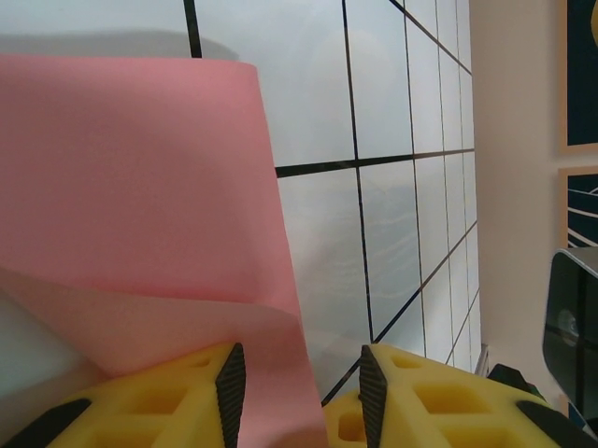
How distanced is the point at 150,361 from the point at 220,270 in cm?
3.0

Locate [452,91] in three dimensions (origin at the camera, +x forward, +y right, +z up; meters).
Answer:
(0.391, 0.165, 0.143)

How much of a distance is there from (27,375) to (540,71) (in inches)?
24.59

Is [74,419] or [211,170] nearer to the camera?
[74,419]

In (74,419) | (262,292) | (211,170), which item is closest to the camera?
(74,419)

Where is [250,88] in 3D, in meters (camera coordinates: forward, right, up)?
(0.115, -0.014, 0.043)

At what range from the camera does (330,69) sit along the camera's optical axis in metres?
0.165

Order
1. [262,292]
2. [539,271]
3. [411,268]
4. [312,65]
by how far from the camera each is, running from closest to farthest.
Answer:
[262,292] → [312,65] → [411,268] → [539,271]

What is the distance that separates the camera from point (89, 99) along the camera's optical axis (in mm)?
75

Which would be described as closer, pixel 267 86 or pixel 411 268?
pixel 267 86

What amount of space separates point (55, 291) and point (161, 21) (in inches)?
2.72

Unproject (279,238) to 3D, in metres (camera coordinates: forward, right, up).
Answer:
(0.131, -0.006, -0.004)

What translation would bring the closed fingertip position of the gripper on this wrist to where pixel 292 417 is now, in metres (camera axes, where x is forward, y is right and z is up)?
(0.036, -0.003, -0.033)

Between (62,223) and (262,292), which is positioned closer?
(62,223)

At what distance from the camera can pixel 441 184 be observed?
343 mm

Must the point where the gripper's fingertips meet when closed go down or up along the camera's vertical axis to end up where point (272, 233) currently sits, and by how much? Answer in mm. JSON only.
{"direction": "up", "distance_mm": 32}

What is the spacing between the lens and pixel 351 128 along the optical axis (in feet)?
0.603

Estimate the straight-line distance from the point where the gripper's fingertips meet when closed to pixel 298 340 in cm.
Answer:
4.2

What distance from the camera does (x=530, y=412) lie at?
6.0 centimetres

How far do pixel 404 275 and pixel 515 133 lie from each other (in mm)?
402

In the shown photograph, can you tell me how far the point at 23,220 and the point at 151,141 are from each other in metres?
0.032

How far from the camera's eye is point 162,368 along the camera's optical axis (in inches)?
3.03

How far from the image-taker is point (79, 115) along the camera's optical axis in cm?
7.4

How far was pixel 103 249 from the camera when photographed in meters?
0.078

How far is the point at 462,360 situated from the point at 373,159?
0.337m

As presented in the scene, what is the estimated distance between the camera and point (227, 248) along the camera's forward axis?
0.108m

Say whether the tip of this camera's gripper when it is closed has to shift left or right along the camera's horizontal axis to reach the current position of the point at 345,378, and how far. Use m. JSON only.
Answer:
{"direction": "right", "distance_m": 0.022}
